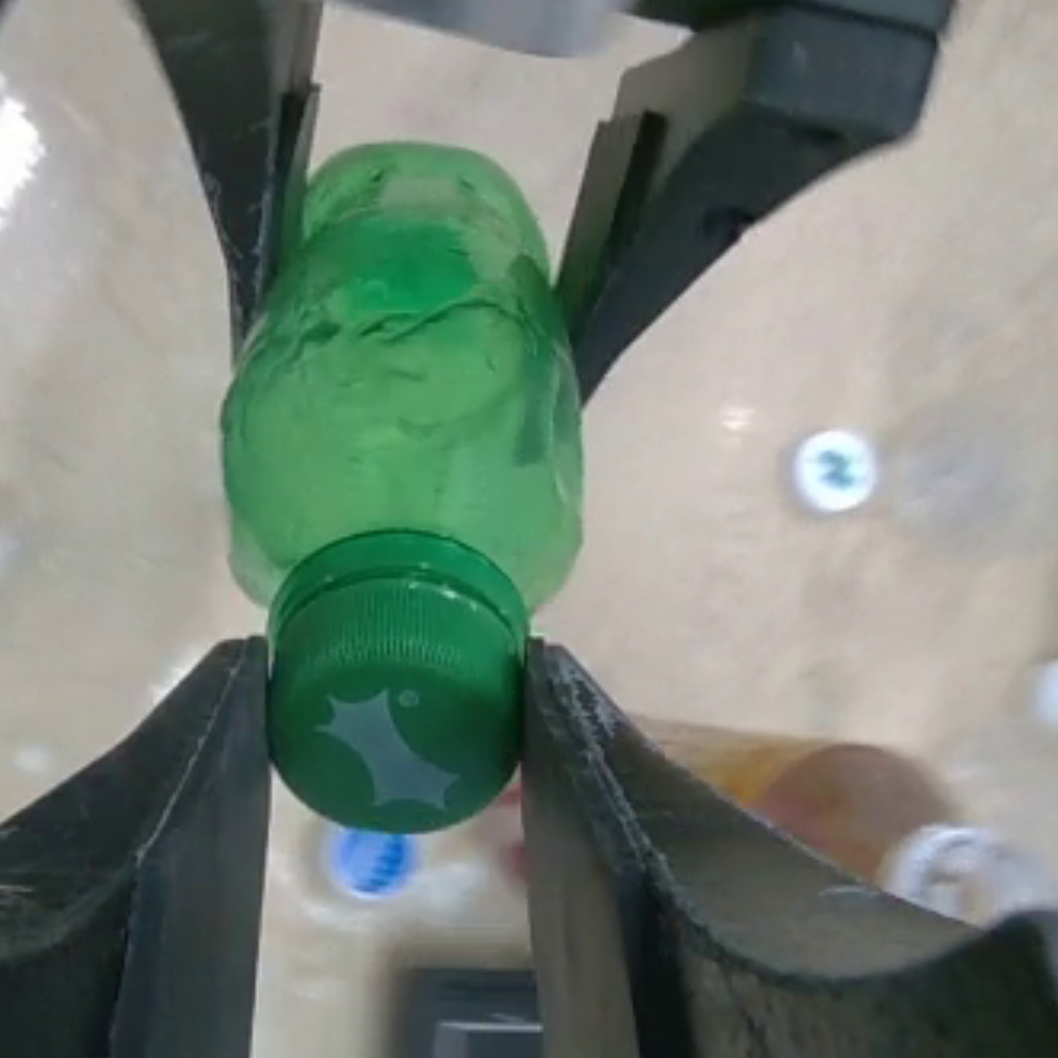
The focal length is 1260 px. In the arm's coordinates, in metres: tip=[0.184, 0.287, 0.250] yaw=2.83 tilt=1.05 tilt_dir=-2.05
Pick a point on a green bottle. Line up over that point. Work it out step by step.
Green bottle: pixel (401, 423)
Where the gripper would land: (168, 696)
Error right in the picture ≈ 0.004 m
Error up in the picture ≈ 0.033 m
Picture right, in the arm's axes = (cos(yaw), sin(yaw)) = (cos(2.83), sin(2.83)) = (-0.952, 0.307)
Picture up, in the arm's axes = (-sin(yaw), cos(yaw)) = (-0.307, -0.952)
Move = error right × picture right + error up × picture up = 0.004 × (-0.952, 0.307) + 0.033 × (-0.307, -0.952) = (-0.014, -0.030) m
Goal = tip + move = (0.184, 0.287) + (-0.014, -0.030) = (0.170, 0.257) m
Distance to move = √((-0.014)² + (-0.030)²) = 0.033 m
Lined up to begin with (within 0.02 m)? 0.033 ≥ 0.02, so no
